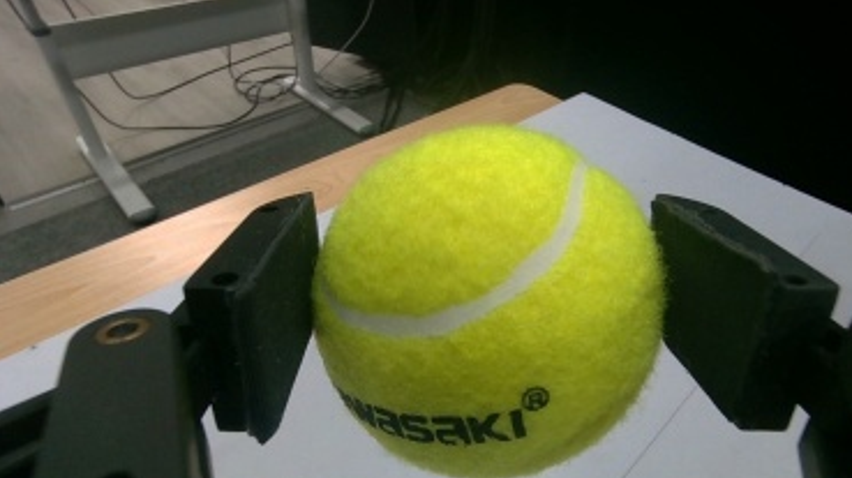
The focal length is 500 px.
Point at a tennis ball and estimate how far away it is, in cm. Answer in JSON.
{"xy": [488, 280], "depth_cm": 6.5}
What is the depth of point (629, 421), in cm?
30.2
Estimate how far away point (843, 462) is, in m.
0.067
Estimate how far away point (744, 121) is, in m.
1.124
